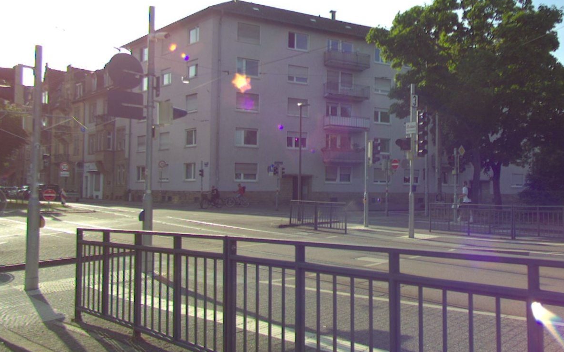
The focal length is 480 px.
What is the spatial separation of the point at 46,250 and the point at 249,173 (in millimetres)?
28406

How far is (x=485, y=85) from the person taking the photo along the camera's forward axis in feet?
64.1

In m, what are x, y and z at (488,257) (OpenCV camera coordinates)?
(4.82, 1.87, 10.64)

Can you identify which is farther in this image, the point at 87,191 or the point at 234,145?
the point at 87,191

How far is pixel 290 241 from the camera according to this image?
14596 mm

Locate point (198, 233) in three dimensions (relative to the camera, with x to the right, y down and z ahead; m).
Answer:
(-2.91, 1.99, 17.39)

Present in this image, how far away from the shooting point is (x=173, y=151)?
43831 mm

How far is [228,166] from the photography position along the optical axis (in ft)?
131

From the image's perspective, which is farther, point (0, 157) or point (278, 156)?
point (0, 157)

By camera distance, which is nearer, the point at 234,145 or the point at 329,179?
the point at 234,145

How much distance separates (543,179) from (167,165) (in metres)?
31.4

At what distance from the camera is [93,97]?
5669 centimetres

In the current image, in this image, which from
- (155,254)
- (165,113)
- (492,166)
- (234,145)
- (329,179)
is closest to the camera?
(165,113)

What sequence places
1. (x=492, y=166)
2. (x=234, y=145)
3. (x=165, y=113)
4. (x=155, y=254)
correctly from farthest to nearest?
(x=234, y=145)
(x=492, y=166)
(x=155, y=254)
(x=165, y=113)

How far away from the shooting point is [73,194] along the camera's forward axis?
6174 centimetres

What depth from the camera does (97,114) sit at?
57042mm

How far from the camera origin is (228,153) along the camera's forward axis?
4006 cm

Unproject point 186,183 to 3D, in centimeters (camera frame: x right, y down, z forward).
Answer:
(-805, 65, 4224)

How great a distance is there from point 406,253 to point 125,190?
4366cm

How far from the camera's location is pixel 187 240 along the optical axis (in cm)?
1515

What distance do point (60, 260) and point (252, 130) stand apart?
102ft

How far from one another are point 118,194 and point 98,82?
14.5 metres

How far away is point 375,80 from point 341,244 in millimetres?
34226
